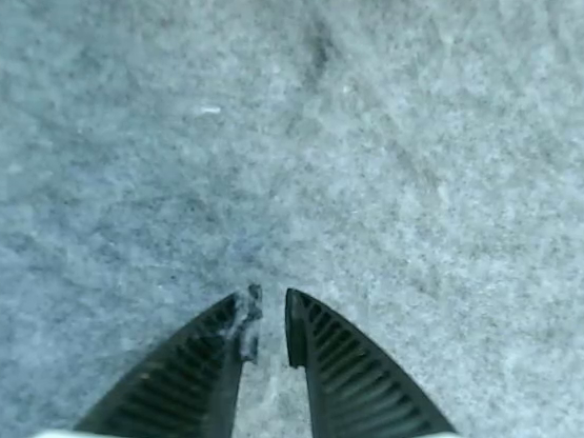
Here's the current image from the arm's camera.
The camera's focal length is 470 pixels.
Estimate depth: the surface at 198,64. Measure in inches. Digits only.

5.2

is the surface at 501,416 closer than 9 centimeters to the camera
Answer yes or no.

No

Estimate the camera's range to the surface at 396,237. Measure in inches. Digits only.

5.4

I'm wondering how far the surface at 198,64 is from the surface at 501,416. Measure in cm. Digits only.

13.3

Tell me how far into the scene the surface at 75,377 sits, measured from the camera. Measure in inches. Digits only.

4.8

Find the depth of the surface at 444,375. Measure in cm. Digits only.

13.6

